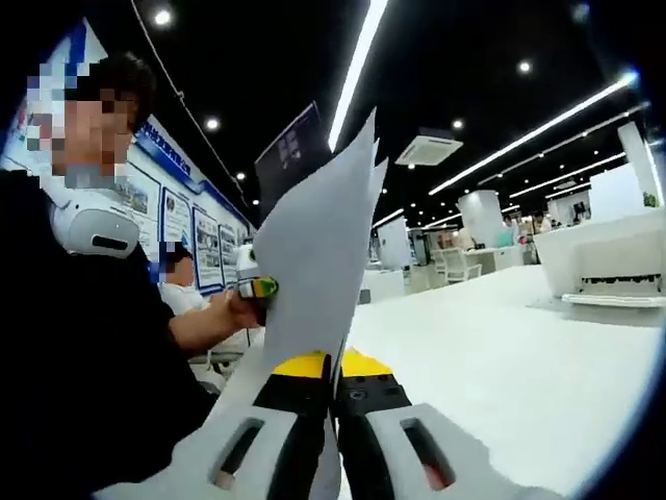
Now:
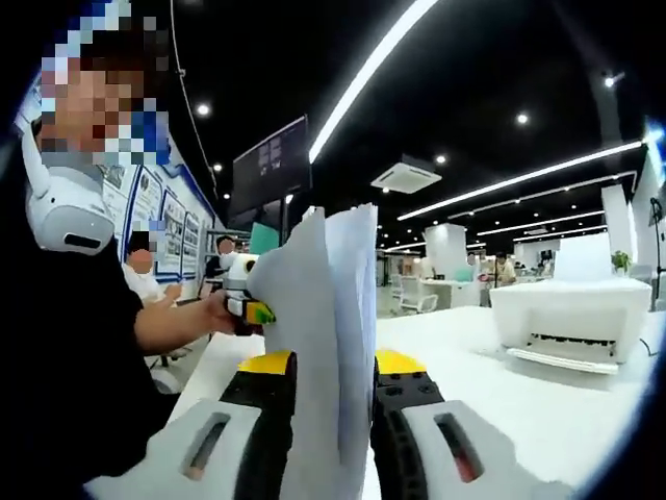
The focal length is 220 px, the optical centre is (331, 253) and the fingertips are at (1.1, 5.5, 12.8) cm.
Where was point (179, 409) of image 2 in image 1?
[213, 413]
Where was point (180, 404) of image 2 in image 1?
[216, 408]
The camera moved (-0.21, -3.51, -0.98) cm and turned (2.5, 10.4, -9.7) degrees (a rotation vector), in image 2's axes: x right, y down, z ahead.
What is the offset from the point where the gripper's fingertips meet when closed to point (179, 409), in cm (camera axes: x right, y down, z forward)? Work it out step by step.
In image 1: (213, 413)
Lens distortion: too large to triangulate
Depth by eye ≈ 17.2 cm
Right of the camera ≈ -19.2 cm
Down from the camera ≈ 19.8 cm
Offset = (right, down, depth) - fingertips = (-19.2, 19.8, 17.2) - (1.1, 5.5, 12.8) = (-20.3, 14.3, 4.4) cm
Would the fingertips close on that exact spot? no
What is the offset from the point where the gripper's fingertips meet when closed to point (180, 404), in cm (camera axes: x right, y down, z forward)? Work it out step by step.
In image 1: (216, 408)
Lens distortion: too large to triangulate
Depth by eye ≈ 18.4 cm
Right of the camera ≈ -19.9 cm
Down from the camera ≈ 19.9 cm
Offset = (right, down, depth) - fingertips = (-19.9, 19.9, 18.4) - (1.1, 5.5, 12.8) = (-21.0, 14.4, 5.6) cm
Would the fingertips close on that exact spot? no
